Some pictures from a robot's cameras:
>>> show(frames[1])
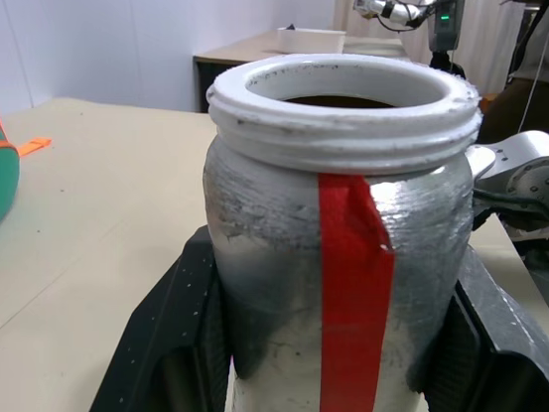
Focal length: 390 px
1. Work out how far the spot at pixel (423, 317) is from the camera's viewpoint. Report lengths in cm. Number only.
6.0
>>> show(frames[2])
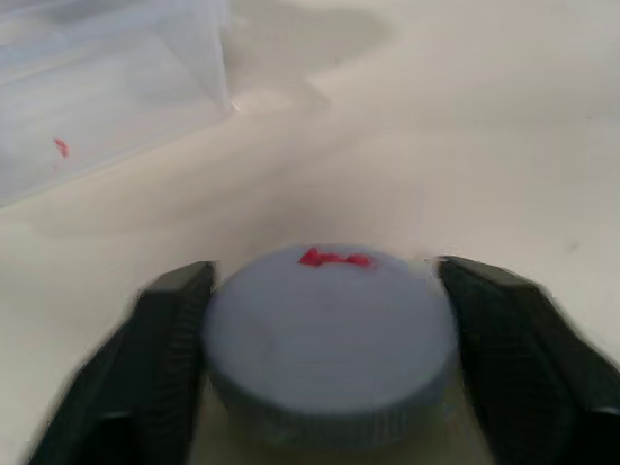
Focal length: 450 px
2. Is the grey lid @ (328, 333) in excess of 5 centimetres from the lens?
Yes.
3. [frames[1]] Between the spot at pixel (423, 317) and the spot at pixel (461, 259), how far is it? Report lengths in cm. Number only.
1.1
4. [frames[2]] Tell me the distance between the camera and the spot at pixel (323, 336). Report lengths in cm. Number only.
7.8
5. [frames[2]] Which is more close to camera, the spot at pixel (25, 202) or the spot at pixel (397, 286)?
spot at pixel (397, 286)
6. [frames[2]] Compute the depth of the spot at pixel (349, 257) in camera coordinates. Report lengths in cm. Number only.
9.5
